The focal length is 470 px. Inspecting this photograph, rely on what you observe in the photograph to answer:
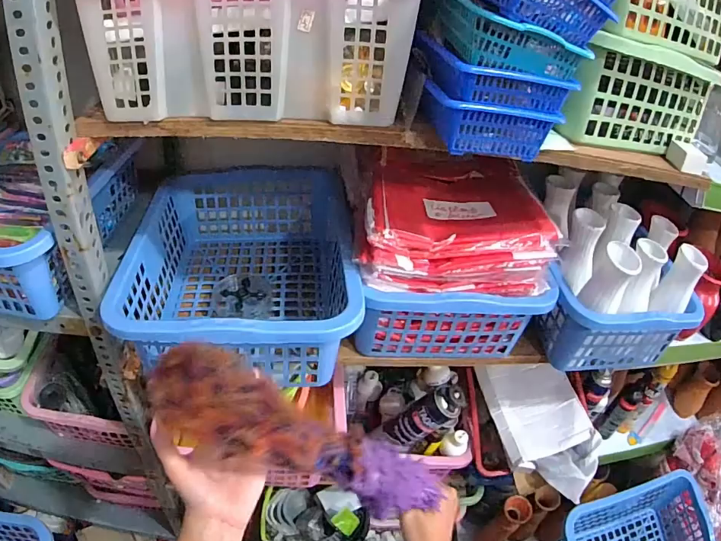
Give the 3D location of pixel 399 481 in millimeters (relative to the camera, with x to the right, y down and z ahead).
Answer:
(46, 200, 417)

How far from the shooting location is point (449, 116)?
1.309 feet

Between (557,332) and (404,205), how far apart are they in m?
0.31

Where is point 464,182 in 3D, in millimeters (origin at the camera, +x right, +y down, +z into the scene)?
(164, -131, 698)

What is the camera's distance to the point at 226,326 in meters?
0.49

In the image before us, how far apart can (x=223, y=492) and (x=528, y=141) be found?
0.43 m

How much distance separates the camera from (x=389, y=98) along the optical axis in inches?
16.98

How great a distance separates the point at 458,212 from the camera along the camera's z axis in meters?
0.64

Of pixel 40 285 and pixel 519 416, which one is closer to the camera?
pixel 40 285

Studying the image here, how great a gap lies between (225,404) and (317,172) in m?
0.63

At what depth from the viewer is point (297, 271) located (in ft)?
2.63

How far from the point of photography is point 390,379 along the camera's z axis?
992mm

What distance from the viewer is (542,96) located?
1.273ft

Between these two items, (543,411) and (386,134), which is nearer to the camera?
(386,134)

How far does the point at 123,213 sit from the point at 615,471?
5.171 ft

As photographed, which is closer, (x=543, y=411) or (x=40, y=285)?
(x=40, y=285)

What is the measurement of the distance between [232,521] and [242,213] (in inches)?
23.13

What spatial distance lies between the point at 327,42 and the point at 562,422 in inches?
31.82

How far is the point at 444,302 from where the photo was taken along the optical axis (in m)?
0.60

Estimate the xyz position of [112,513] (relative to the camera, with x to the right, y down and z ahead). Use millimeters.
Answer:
(-728, 788, 1174)

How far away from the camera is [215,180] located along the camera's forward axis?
0.81 meters
